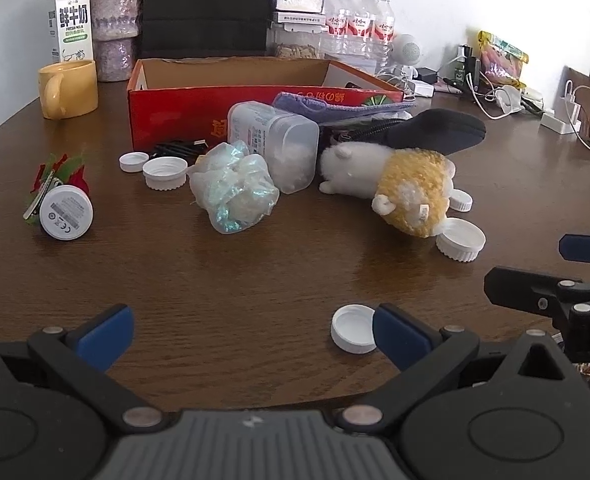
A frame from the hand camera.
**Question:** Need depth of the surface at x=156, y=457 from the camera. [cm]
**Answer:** 4.8 cm

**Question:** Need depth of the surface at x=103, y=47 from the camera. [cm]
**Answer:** 61.7 cm

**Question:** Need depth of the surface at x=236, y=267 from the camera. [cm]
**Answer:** 24.3 cm

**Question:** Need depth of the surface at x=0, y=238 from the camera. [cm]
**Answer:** 22.9 cm

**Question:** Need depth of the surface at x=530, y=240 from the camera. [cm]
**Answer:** 31.2 cm

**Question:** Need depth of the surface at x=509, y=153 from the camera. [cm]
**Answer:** 52.3 cm

